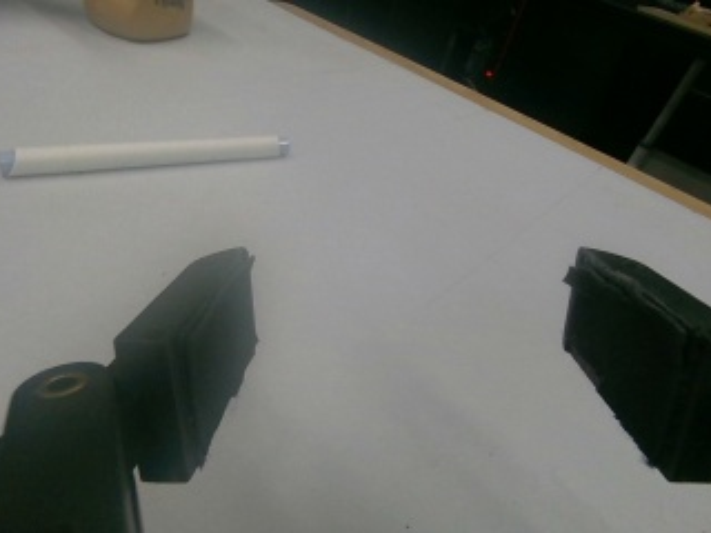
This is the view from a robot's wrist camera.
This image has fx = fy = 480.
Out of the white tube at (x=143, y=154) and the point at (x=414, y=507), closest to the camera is the point at (x=414, y=507).
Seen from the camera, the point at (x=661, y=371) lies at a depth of 72 millimeters.
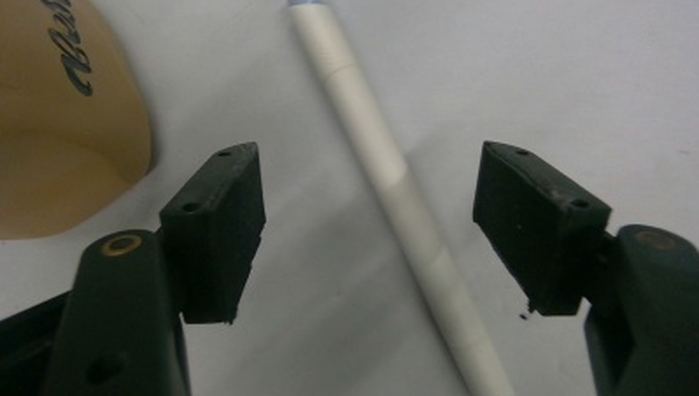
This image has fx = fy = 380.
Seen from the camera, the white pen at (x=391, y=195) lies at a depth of 126 millimeters.
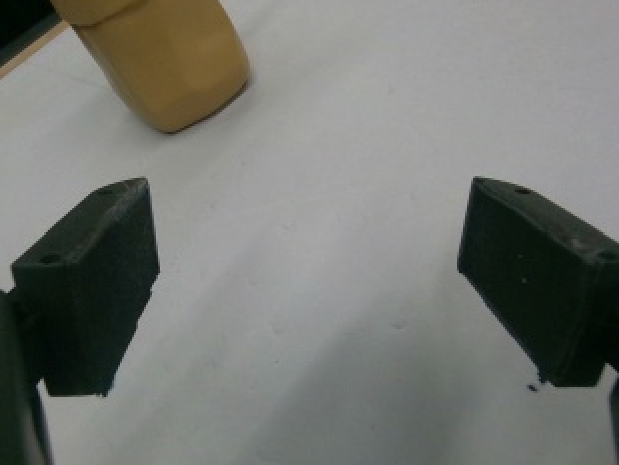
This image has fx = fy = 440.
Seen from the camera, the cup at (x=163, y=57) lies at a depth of 189 millimeters.
